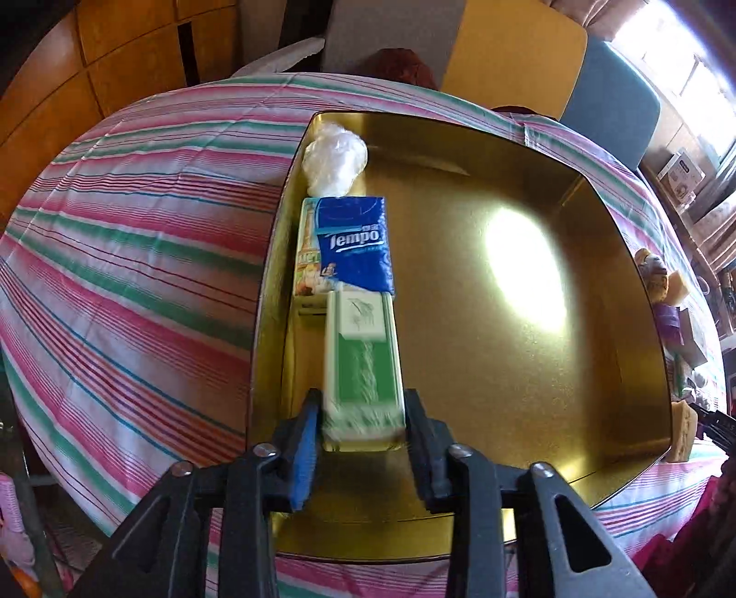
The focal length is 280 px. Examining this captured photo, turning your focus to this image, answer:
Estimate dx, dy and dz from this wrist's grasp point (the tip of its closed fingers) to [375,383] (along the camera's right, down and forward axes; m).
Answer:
(0.005, -0.011, -0.023)

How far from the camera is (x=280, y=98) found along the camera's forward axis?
27.7 centimetres

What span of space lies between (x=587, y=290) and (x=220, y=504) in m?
0.301

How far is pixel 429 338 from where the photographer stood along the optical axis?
16.9 cm

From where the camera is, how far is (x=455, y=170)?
0.231m

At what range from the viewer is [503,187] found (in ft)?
0.778

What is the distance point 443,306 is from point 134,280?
229mm

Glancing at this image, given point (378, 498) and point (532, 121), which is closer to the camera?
point (378, 498)

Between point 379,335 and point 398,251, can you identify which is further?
point 398,251

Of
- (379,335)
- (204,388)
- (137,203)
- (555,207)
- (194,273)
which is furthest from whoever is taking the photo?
(555,207)

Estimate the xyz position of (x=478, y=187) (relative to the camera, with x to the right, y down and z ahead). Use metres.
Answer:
(0.111, -0.127, 0.232)

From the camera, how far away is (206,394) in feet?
0.464

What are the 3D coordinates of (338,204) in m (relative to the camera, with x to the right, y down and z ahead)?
(-0.014, -0.071, 0.163)

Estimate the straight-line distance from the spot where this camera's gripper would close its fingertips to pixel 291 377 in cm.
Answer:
3.8

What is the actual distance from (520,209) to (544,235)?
1.39 inches

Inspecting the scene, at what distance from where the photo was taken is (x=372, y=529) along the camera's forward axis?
0.396 ft

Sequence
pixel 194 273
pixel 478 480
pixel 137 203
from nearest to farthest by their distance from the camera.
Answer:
pixel 478 480 < pixel 194 273 < pixel 137 203

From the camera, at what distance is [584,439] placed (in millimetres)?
150

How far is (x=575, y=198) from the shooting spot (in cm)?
21.7

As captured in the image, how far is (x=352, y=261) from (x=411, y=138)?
0.147 metres

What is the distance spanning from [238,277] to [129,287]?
9.7 cm

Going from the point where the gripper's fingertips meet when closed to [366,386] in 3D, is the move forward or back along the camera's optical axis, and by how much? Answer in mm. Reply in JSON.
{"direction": "back", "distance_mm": 24}

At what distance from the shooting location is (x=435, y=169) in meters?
0.232

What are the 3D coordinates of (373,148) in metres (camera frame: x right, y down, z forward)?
(0.010, -0.152, 0.216)

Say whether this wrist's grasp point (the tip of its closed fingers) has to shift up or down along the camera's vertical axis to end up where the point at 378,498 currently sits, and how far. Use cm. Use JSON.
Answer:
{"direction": "down", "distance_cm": 5.9}

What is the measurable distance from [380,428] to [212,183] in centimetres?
24.0

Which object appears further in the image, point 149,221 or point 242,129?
point 242,129
